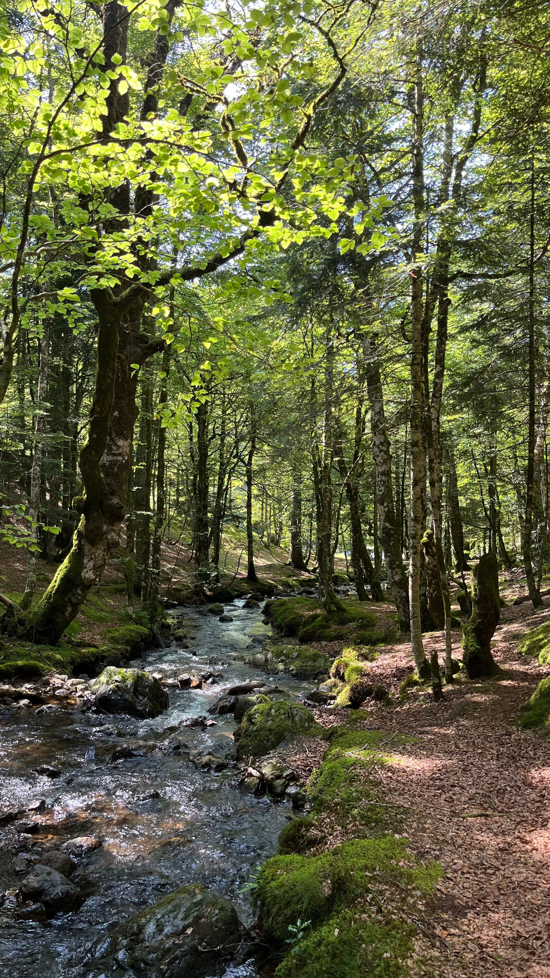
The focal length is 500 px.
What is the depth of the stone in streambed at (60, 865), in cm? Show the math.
Endpoints: (43, 853), (75, 870)
Physical size ≈ 35.9 cm
Size in the image = √((75 - 43)² + (870 - 853)²) = 36 px
Distance = focal length · physical size / size in the image = 500 · 35.9 / 36 = 498.6 cm
